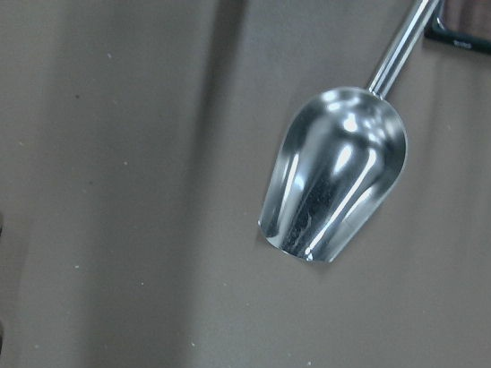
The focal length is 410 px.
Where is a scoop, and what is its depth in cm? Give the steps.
Location: (341, 157)
Edges: (307, 102), (406, 145)
Size in the image = √((406 - 307)² + (145 - 102)²) = 108 px
Real size ≈ 8.6 cm
Depth = focal length × real size / size in the image = 410 × 8.6 / 108 = 32.6 cm
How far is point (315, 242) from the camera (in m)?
0.344
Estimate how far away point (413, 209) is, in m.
0.369
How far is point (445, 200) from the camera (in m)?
0.371
